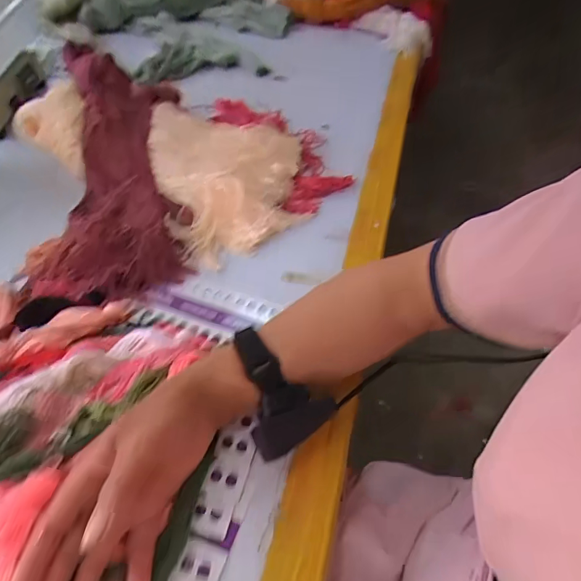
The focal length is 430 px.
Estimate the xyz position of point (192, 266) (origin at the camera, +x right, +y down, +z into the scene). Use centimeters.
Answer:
(-11.8, -2.9, 51.2)

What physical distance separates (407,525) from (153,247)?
385 mm

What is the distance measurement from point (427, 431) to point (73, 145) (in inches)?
38.27

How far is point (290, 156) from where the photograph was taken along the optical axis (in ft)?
2.064

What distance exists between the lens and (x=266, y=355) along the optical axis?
0.350m

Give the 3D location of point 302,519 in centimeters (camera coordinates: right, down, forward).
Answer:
(1.0, 18.2, 34.0)

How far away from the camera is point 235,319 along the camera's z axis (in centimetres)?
45.4

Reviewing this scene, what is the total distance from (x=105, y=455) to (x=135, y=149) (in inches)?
16.49

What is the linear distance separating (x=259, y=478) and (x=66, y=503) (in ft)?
0.476

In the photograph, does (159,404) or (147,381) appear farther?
(147,381)

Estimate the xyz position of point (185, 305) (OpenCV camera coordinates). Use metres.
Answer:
(-0.115, 0.017, 0.467)

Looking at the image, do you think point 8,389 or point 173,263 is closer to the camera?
point 8,389

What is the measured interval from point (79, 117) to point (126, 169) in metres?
0.092

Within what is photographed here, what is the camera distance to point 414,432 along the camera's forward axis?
1.069m

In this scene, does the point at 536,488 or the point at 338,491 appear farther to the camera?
the point at 338,491

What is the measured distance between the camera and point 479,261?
11.37 inches

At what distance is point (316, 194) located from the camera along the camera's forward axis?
0.603 metres

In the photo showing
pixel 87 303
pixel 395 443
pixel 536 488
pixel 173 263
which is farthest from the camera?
pixel 395 443

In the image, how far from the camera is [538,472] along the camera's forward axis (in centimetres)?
21.9

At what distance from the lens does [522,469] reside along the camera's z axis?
0.228m

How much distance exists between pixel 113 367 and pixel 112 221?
210 millimetres

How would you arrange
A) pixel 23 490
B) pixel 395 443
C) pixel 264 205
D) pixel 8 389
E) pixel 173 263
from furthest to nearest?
1. pixel 395 443
2. pixel 264 205
3. pixel 173 263
4. pixel 8 389
5. pixel 23 490

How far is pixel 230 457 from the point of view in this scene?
0.365m
